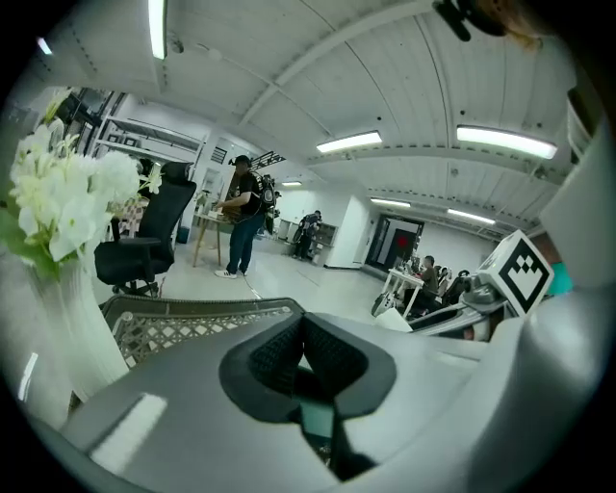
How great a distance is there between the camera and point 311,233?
432.5cm

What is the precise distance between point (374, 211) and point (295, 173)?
3.261 meters

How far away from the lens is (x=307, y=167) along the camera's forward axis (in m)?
3.849

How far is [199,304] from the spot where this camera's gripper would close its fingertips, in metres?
0.429

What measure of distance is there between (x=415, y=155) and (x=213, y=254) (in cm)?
391.6

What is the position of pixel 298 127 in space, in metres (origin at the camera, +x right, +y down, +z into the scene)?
(-0.112, -2.367, 2.483)

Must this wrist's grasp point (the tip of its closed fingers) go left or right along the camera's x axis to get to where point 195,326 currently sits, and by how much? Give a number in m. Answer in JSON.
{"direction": "left", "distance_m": 0.286}

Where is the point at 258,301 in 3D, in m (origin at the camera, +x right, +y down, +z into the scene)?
(-0.169, 0.214, 0.499)

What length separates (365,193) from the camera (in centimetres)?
444.6

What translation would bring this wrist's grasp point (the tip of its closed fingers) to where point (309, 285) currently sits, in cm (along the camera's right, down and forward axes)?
(8.4, 71.9, 250.7)

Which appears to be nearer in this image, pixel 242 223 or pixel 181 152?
pixel 242 223

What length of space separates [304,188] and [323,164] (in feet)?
6.132

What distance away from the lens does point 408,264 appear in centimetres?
261.4

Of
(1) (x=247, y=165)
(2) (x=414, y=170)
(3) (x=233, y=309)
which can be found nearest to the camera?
(3) (x=233, y=309)

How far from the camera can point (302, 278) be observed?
2.874 metres

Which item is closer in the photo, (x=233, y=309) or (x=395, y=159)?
(x=233, y=309)

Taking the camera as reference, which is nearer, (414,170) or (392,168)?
(414,170)

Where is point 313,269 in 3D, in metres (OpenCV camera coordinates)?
(0.236, 0.678, 3.827)

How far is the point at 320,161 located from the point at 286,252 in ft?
9.234

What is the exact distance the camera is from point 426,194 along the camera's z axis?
3.100 metres

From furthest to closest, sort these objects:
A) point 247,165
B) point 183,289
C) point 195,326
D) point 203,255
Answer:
1. point 203,255
2. point 247,165
3. point 183,289
4. point 195,326

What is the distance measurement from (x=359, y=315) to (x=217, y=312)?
2123 millimetres

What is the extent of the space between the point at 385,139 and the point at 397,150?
1.000ft

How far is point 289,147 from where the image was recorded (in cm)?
337.7

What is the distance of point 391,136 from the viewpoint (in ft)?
6.132

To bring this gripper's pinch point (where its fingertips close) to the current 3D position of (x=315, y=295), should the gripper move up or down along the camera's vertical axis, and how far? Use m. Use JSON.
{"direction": "down", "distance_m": 0.786}

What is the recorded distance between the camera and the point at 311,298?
7.020 ft
